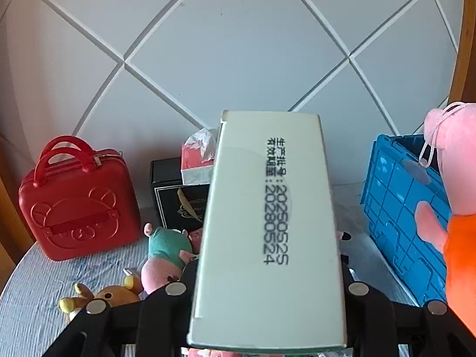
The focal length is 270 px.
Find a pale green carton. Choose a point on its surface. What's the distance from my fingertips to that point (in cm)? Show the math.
Where the fingertips would meet: pixel (263, 241), depth ≈ 13.1 cm
Pale green carton: pixel (267, 233), depth ≈ 8.5 cm
Ahead = object depth − fingertip depth = 8.5 − 13.1 = -4.6 cm
Right of the fingertips ≈ 0.1 cm
Down from the fingertips ≈ -1.5 cm
Total distance = √(ahead² + right² + down²) = √((-4.6)² + 0.1² + (-1.5)²) = 4.8 cm
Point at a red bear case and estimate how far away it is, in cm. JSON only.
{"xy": [80, 200], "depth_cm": 49.5}
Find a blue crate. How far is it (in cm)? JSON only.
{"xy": [400, 207], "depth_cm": 49.9}
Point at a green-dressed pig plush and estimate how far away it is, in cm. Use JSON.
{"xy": [165, 255], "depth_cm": 49.2}
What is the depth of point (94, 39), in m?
0.498
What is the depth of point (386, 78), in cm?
74.8
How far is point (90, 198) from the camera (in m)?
0.506
